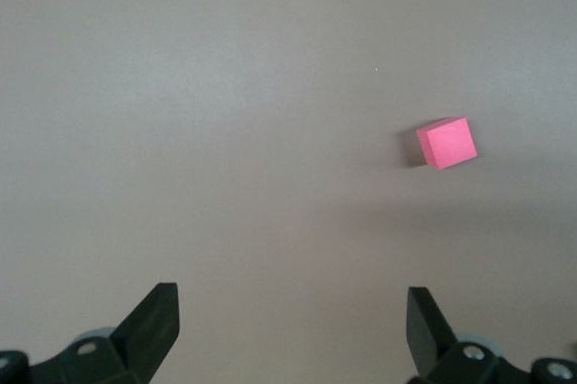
Q: Suppose the photo fades out column by column, beginning on the right. Is the pink foam cube near (445, 139) gone before the middle of the picture?
A: yes
Q: If something struck the pink foam cube near (445, 139) on its right as seen in the photo, would the pink foam cube near (445, 139) move toward the edge or the middle of the frame?
A: the middle
